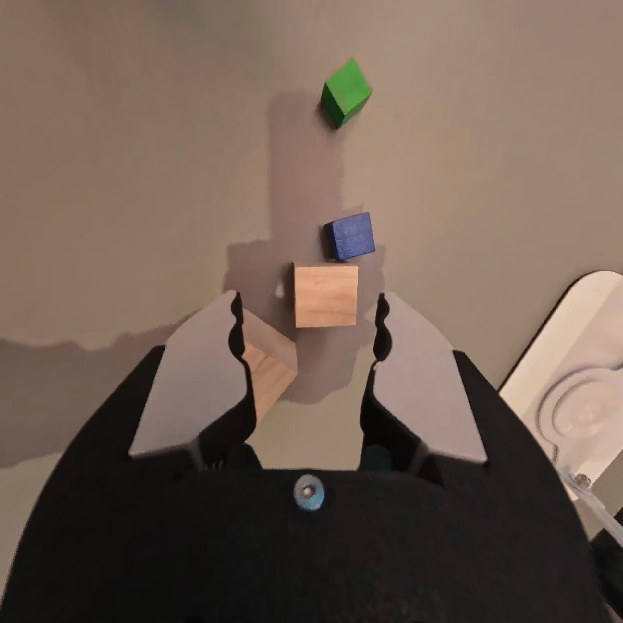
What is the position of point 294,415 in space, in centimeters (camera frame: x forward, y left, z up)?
(23.0, 1.5, -9.1)

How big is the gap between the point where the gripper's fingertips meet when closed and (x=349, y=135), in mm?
114

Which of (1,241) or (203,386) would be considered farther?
(1,241)

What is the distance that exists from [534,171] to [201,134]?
0.233m

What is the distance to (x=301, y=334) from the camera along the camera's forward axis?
0.686 feet

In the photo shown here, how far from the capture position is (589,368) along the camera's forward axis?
0.234 metres

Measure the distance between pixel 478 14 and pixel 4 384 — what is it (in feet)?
1.357

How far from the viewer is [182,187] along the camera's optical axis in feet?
0.567

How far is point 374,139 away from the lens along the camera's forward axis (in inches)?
6.88

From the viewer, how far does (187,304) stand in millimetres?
194

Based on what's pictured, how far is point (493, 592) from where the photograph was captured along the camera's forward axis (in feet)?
0.126

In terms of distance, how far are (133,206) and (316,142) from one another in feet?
0.421

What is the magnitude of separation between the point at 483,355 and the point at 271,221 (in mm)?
210

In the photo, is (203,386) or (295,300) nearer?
(203,386)

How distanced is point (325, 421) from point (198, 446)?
190mm

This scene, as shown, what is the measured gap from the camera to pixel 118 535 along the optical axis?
0.043m

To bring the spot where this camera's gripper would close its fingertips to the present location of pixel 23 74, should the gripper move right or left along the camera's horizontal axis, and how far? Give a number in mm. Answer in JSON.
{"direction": "left", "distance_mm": 165}

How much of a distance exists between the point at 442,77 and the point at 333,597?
0.806 feet

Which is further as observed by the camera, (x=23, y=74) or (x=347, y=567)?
(x=23, y=74)

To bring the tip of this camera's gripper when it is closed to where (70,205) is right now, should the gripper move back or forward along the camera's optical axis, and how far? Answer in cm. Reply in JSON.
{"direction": "forward", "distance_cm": 2.6}

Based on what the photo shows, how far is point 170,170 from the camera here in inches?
6.67

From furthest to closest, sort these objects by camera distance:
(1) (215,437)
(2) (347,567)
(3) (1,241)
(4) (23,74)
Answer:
(3) (1,241), (4) (23,74), (1) (215,437), (2) (347,567)

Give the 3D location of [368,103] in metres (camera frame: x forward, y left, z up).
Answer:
(0.169, -0.037, 0.134)

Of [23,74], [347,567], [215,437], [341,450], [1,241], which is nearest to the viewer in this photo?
[347,567]

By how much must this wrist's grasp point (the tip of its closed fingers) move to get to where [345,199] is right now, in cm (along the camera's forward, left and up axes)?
(4.0, -2.4, 7.0)

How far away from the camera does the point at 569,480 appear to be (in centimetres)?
25.0

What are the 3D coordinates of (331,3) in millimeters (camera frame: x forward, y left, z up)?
(153, -11, 180)
